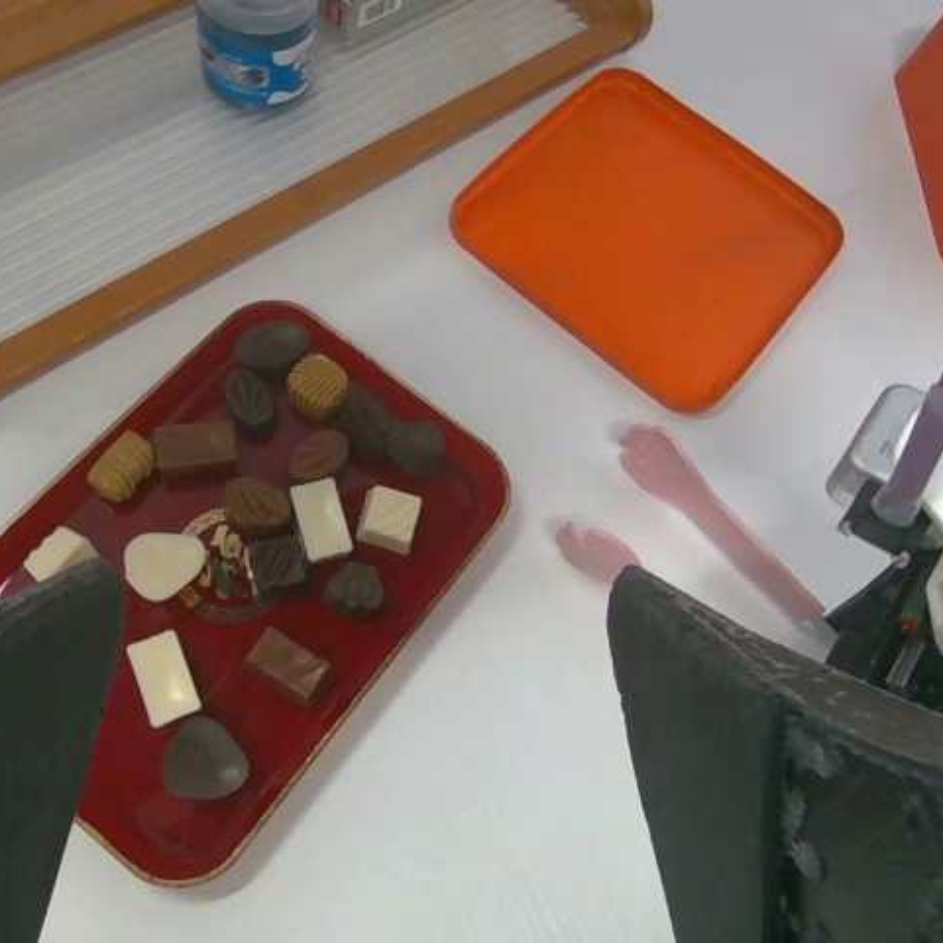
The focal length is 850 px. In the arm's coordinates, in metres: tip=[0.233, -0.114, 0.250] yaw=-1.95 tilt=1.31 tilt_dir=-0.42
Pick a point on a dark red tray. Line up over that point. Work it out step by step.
Dark red tray: at (175, 839)
Where the gripper would land: (304, 738)
Gap right in the image ≈ -0.050 m
Gap up in the image ≈ -0.042 m
Image right, in the arm's axes = (cos(yaw), sin(yaw)) = (cos(-1.95), sin(-1.95)) = (-0.370, -0.929)
Image up, in the arm's axes = (-sin(yaw), cos(yaw)) = (0.929, -0.370)
Move = gap right × image right + gap up × image up = -0.050 × (-0.370, -0.929) + (-0.042) × (0.929, -0.370) = (-0.021, 0.062) m
Goal = tip + move = (0.233, -0.114) + (-0.021, 0.062) = (0.212, -0.052) m
Length of the move = √((-0.021)² + 0.062²) = 0.065 m
Lined up before moving (within 0.02 m)? 0.065 ≥ 0.02, so no
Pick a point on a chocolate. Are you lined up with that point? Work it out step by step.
Chocolate: at (291, 668)
Where the gripper would land: (304, 738)
Gap right in the image ≈ -0.008 m
Gap up in the image ≈ 0.027 m
Image right, in the arm's axes = (cos(yaw), sin(yaw)) = (cos(-1.95), sin(-1.95)) = (-0.370, -0.929)
Image up, in the arm's axes = (-sin(yaw), cos(yaw)) = (0.929, -0.370)
Move = gap right × image right + gap up × image up = -0.008 × (-0.370, -0.929) + 0.027 × (0.929, -0.370) = (0.028, -0.003) m
Goal = tip + move = (0.233, -0.114) + (0.028, -0.003) = (0.261, -0.117) m
Length of the move = √(0.028² + (-0.003)²) = 0.028 m
Lined up (within 0.02 m)? 0.028 ≥ 0.02, so no
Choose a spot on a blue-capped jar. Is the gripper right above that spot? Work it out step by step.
Blue-capped jar: at (274, 38)
Where the gripper would land: (304, 738)
Gap right in the image ≈ -0.037 m
Gap up in the image ≈ 0.338 m
Image right, in the arm's axes = (cos(yaw), sin(yaw)) = (cos(-1.95), sin(-1.95)) = (-0.370, -0.929)
Image up, in the arm's axes = (-sin(yaw), cos(yaw)) = (0.929, -0.370)
Move = gap right × image right + gap up × image up = -0.037 × (-0.370, -0.929) + 0.338 × (0.929, -0.370) = (0.328, -0.091) m
Goal = tip + move = (0.233, -0.114) + (0.328, -0.091) = (0.561, -0.205) m
Length of the move = √(0.328² + (-0.091)²) = 0.340 m
Lined up (within 0.02 m)? 0.340 ≥ 0.02, so no
